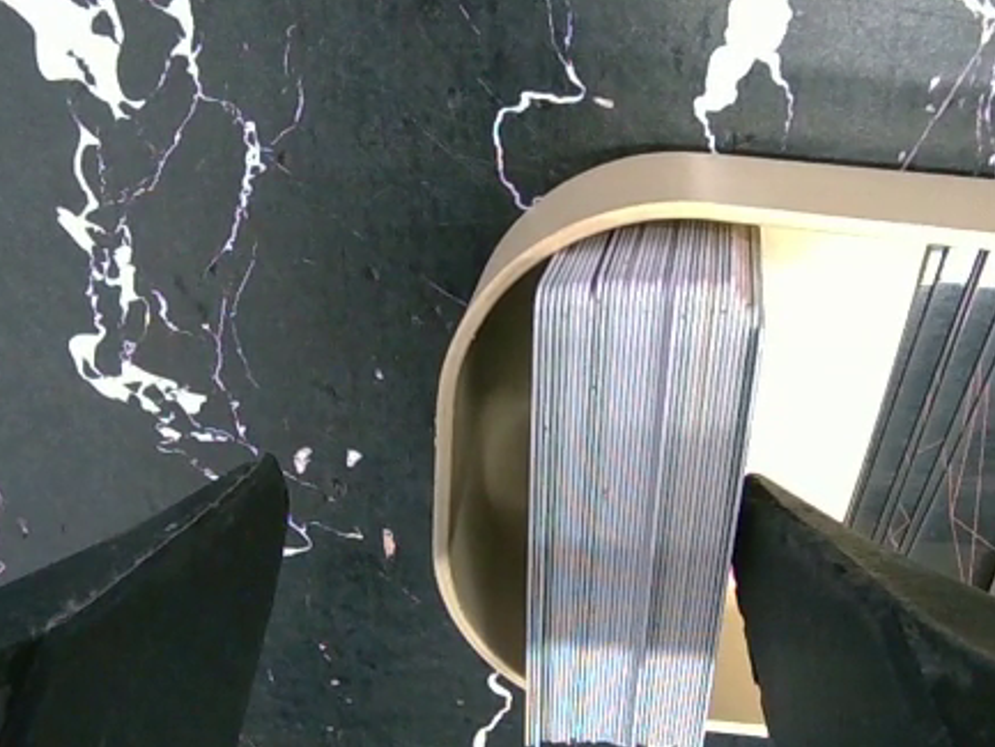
Q: From the camera's view, to reach the ribbed grey card, which way must the tan oval tray near (x=993, y=205) travel horizontally?
A: left
Q: Hey, in this wrist-cam shot, is the ribbed grey card down or up from the tan oval tray near (x=993, y=205)?
A: down
Q: If the gripper were moved 0.01 m forward, would its fingertips stop short of the tan oval tray near (x=993, y=205)? Return a boolean.
A: True
